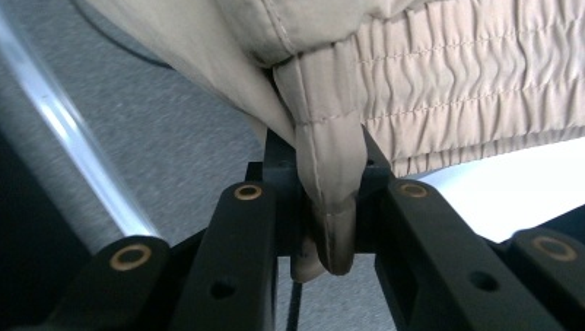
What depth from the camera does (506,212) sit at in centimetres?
23.2

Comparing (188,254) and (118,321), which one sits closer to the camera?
(118,321)

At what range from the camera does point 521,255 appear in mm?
61

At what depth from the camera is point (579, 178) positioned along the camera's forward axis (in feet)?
0.741

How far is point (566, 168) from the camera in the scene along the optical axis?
0.224 m

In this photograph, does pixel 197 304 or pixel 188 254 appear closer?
pixel 197 304

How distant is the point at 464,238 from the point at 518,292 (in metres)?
0.014

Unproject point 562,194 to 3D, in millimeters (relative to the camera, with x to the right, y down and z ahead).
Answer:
(199, 22, 229)

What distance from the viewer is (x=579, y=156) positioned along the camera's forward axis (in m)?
0.221

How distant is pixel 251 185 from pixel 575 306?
6.8cm

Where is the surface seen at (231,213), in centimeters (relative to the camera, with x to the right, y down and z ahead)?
(-1.4, 1.1, 7.2)

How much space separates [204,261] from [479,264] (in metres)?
0.050

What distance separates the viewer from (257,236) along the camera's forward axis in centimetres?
6.5

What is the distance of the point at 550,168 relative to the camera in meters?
0.223

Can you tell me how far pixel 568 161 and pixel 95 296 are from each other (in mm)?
287

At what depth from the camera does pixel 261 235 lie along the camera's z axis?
0.065 m

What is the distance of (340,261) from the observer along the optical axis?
0.090 meters

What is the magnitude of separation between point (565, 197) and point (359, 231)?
231 mm

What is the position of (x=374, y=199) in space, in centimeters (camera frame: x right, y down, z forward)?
(2.2, 0.9, 8.6)

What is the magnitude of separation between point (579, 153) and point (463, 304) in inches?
9.82
